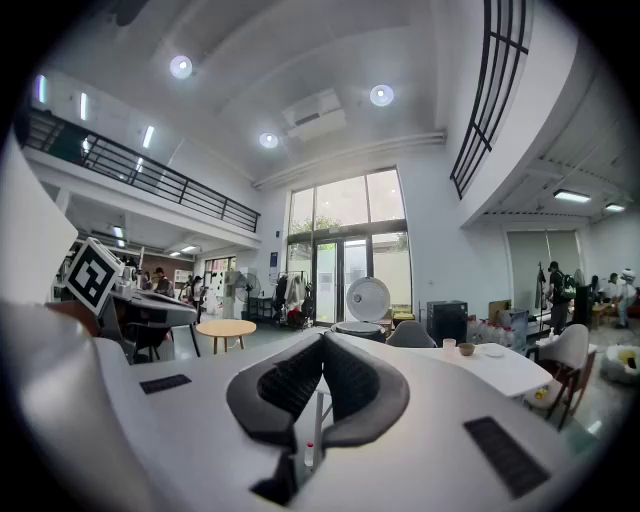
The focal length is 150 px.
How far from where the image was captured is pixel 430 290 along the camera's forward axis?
3.262m

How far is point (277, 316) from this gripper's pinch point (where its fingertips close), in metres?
5.135

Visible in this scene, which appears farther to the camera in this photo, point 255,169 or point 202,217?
point 255,169

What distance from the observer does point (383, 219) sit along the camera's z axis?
14.213ft

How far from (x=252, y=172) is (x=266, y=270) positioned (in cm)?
415.0

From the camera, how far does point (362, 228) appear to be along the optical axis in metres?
4.519

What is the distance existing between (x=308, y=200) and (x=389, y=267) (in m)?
3.827

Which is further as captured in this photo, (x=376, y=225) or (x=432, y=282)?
(x=376, y=225)

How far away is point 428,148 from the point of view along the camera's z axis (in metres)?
3.704

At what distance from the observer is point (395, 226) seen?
411.8 centimetres

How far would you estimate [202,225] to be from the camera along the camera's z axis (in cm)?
370.3

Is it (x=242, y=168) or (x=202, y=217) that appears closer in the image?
(x=202, y=217)

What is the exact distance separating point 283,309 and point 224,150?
236.74 inches

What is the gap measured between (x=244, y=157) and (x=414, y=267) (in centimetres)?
692.3

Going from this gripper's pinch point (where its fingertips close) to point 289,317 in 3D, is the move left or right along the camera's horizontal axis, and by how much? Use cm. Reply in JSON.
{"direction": "left", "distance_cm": 107.0}

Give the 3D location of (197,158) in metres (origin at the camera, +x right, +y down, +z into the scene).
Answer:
(-4.136, -3.322, 3.534)

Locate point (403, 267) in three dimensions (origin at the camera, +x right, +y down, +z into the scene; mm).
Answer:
(2160, 190, 3918)

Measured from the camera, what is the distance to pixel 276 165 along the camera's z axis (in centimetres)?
539.9

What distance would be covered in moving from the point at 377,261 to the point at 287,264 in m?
3.141

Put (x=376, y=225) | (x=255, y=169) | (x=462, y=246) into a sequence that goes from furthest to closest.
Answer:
(x=255, y=169), (x=376, y=225), (x=462, y=246)

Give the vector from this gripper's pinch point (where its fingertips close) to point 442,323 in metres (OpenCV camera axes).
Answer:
(2.148, 1.093, 2.149)

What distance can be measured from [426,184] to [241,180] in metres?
6.557

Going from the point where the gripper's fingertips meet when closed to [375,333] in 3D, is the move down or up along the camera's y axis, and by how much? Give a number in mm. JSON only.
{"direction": "down", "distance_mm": 323}

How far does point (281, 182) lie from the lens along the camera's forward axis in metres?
5.570

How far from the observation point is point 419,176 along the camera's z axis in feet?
12.330

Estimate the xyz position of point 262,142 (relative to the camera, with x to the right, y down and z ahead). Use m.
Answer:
(-1.985, -3.767, 3.944)

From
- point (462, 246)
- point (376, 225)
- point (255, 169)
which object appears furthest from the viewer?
point (255, 169)
